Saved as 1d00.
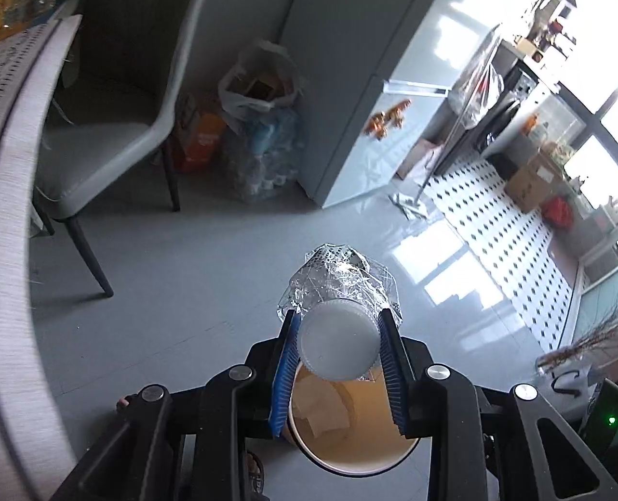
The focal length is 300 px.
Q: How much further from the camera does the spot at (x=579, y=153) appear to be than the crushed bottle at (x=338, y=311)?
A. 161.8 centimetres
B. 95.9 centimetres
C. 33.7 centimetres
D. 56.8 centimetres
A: A
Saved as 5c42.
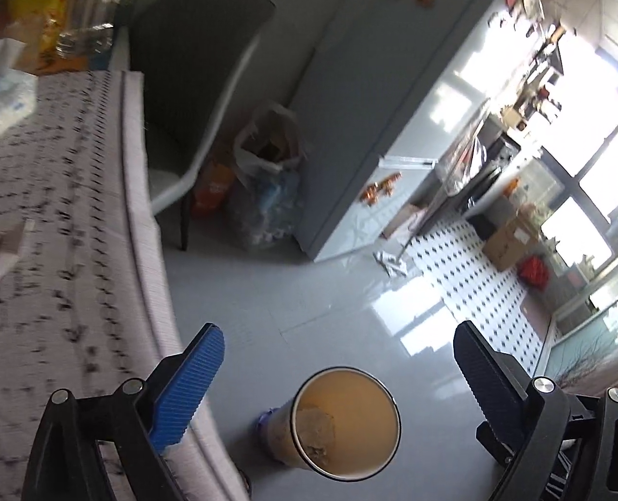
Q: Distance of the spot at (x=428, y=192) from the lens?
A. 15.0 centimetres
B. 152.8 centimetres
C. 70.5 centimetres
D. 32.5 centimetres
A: B
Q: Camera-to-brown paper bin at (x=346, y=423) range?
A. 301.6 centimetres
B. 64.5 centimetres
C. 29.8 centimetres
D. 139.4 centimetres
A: B
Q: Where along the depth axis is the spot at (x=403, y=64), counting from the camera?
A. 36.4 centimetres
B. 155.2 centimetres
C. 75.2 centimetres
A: C
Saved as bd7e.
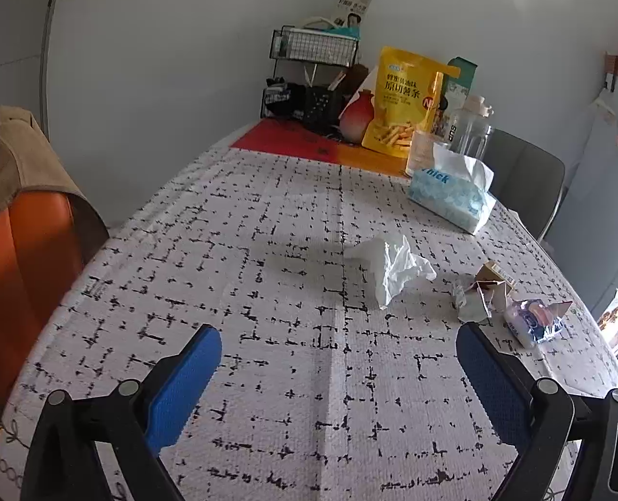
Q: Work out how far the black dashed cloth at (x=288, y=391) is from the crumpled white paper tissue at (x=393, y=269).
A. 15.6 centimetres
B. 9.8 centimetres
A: A
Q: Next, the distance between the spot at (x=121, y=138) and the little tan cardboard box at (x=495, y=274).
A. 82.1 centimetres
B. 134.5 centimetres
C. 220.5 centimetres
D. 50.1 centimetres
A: B
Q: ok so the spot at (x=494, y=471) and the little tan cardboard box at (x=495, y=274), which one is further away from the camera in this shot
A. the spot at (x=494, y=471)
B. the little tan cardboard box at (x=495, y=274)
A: B
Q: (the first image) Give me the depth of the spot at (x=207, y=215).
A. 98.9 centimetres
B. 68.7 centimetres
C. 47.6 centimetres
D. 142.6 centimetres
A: A
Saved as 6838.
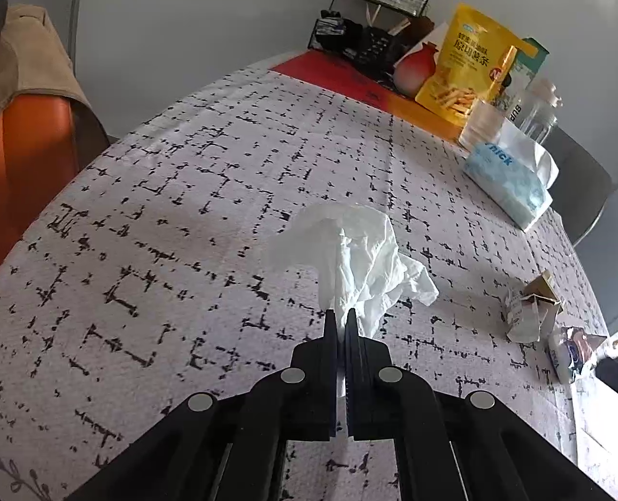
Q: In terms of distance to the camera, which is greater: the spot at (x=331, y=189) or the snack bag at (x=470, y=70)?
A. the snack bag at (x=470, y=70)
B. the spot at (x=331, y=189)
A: A
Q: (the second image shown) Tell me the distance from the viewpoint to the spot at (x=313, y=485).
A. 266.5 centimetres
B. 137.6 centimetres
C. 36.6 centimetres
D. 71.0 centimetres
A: D
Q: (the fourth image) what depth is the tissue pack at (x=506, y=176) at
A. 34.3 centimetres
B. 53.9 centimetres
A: A
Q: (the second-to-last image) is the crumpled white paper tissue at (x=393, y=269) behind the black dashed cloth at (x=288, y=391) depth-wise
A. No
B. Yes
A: B
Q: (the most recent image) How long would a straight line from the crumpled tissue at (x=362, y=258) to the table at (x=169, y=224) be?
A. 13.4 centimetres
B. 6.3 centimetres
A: A
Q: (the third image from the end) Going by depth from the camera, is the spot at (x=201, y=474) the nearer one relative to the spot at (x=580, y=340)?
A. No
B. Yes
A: B
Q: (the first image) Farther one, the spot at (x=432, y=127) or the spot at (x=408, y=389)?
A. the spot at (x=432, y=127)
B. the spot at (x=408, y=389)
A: A
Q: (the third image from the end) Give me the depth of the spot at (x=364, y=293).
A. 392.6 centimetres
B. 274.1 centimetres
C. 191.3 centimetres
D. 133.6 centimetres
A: D
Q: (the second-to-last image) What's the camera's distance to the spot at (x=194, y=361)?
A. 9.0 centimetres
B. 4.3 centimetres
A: A
